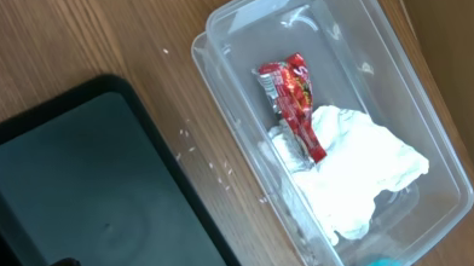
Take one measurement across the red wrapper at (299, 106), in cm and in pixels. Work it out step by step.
Physical size ≈ 12.5 cm
Endpoints: (277, 62), (324, 156)
Apparent size = √((324 - 277)² + (156 - 62)²) = 105 px
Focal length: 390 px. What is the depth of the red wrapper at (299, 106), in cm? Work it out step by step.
Distance = focal length × physical size / apparent size = 390 × 12.5 / 105 = 46.4 cm
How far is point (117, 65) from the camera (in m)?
0.429
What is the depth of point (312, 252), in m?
0.482
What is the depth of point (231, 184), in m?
0.461
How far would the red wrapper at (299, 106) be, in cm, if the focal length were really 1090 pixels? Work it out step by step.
Distance = focal length × physical size / apparent size = 1090 × 12.5 / 105 = 129.8 cm
